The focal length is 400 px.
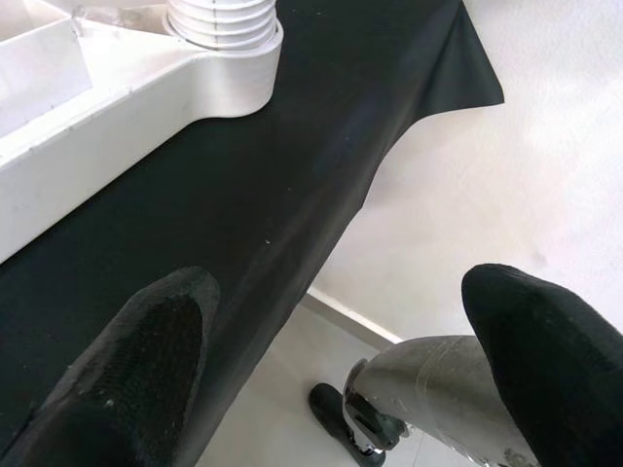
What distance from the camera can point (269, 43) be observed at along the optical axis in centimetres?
20.3

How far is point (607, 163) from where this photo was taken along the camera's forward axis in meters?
0.455

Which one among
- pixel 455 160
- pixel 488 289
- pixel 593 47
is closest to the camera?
pixel 488 289

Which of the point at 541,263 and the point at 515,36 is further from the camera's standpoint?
the point at 541,263

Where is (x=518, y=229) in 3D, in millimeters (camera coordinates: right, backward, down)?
(290, -567, -6)

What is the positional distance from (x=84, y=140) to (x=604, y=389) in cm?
17.0

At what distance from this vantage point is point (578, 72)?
408 mm

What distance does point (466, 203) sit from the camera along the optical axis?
58.0 cm

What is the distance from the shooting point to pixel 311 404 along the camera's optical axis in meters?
0.864

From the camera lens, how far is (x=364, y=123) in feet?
0.813

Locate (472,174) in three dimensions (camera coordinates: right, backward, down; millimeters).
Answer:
(215, -543, -80)

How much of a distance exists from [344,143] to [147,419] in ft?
0.633

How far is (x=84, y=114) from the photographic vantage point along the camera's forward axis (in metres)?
0.147

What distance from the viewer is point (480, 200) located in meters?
0.566

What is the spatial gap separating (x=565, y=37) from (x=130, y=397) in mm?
488

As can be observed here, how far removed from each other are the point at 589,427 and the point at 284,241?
13.6 centimetres

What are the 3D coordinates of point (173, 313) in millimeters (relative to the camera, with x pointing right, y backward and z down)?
(-27, -76, 15)

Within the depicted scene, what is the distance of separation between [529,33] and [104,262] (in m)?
0.451

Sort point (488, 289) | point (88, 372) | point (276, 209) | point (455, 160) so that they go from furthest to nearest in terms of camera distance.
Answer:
point (455, 160)
point (276, 209)
point (488, 289)
point (88, 372)

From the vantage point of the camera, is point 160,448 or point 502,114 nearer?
point 160,448

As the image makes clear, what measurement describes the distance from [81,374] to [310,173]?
16.2 centimetres

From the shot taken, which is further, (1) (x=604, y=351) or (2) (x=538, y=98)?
(2) (x=538, y=98)

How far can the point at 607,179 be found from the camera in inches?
18.35
